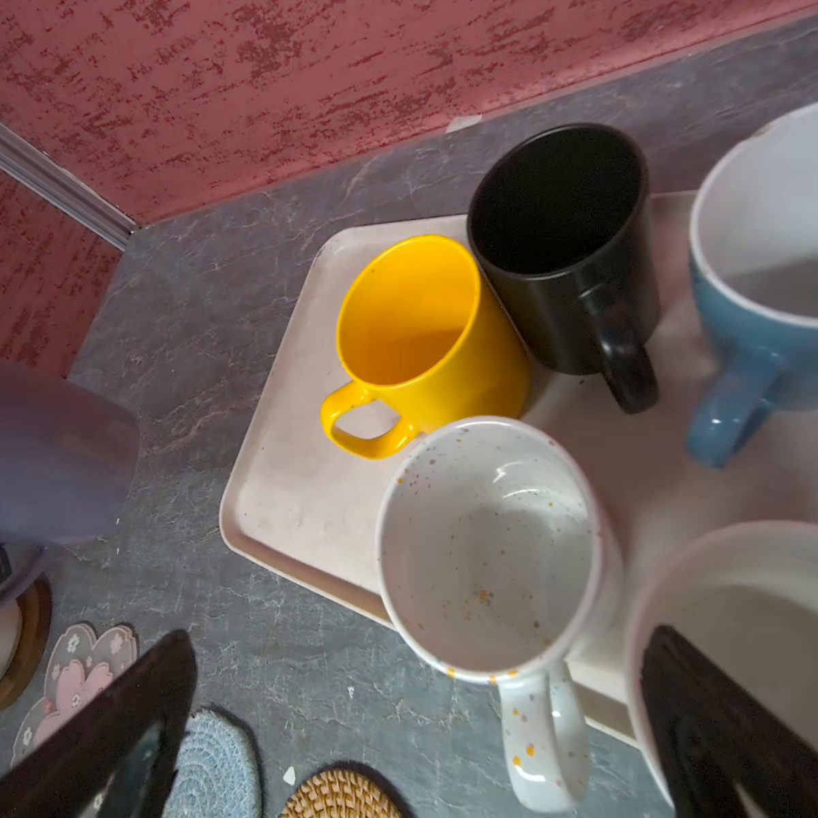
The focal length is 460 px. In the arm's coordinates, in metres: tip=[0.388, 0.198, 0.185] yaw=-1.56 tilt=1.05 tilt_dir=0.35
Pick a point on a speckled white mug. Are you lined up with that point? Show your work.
Speckled white mug: at (489, 553)
Spot straight below the gripper: (518, 658)
Error right in the picture ≈ -0.037 m
Error up in the picture ≈ 0.048 m
Picture right, in the arm's axes = (cos(yaw), sin(yaw)) = (cos(-1.56), sin(-1.56)) = (0.011, -1.000)
Picture up, in the arm's axes = (-sin(yaw), cos(yaw)) = (1.000, 0.011)
Move = error right · picture right + error up · picture up = -0.037 · (0.011, -1.000) + 0.048 · (1.000, 0.011) = (0.048, 0.038) m
Target = tip + move = (0.388, 0.198) + (0.048, 0.038) = (0.436, 0.236) m
Distance to move = √(0.048² + 0.038²) = 0.061 m
Lined up (within 0.02 m)? 0.061 ≥ 0.02, so no
